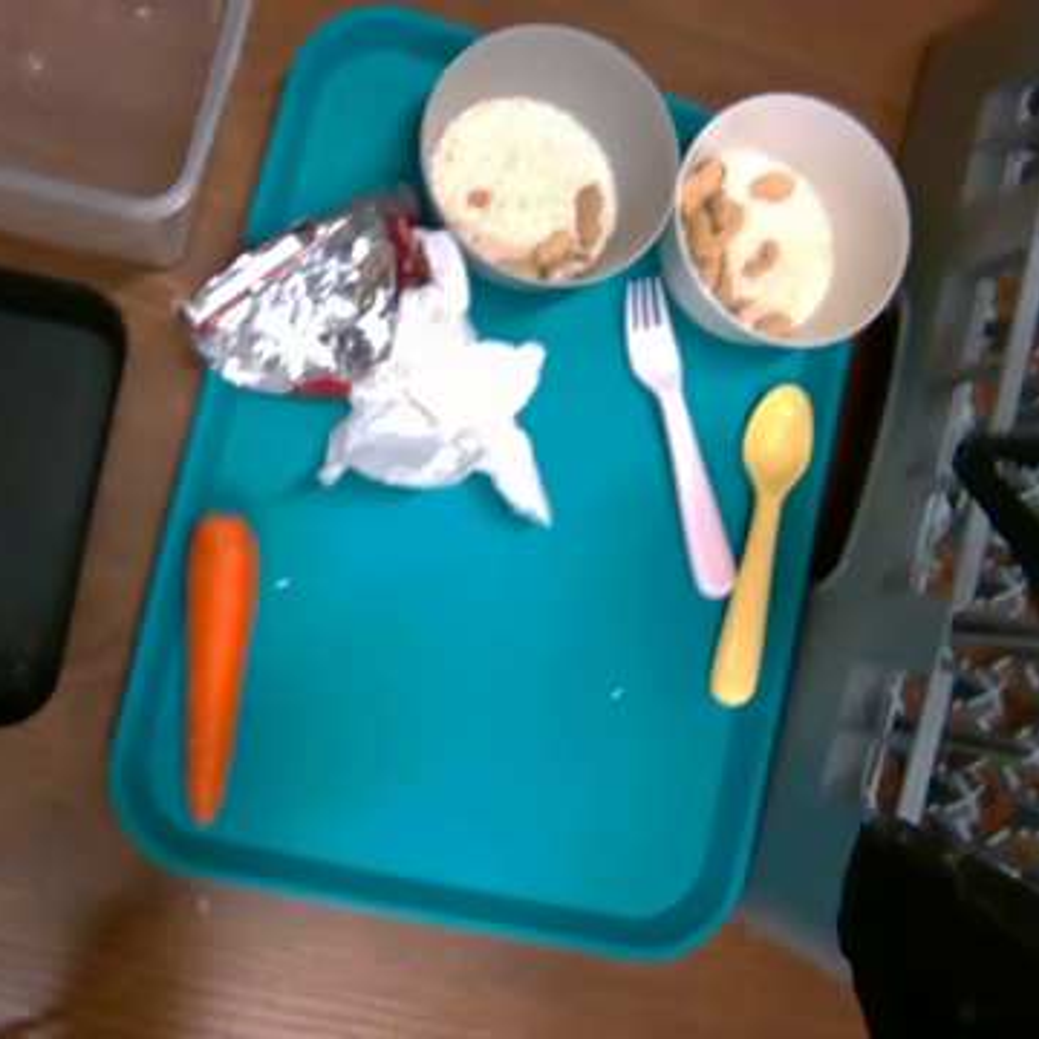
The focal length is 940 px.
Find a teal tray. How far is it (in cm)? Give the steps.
Position in the image: (497, 769)
Edges: (165, 529), (791, 651)
Size in the image = √((791 - 165)² + (651 - 529)²) = 638 px
Physical size ≈ 30.5 cm
Distance from the camera = focal length · physical size / size in the image = 940 · 30.5 / 638 = 44.9 cm
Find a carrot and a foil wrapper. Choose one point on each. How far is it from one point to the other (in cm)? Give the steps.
Carrot: pixel (220, 561), depth ≈ 40.1 cm
Foil wrapper: pixel (292, 316), depth ≈ 41.0 cm
Gap in the image plane ≈ 11.1 cm
Depth gap = 41.0 - 40.1 = 0.9 cm
Distance = √(gap in the image plane² + depth gap²) = √(11.1² + 0.9²) = 11.1 cm
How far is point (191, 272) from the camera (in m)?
0.436
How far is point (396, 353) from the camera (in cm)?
41.8
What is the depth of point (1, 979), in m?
0.406
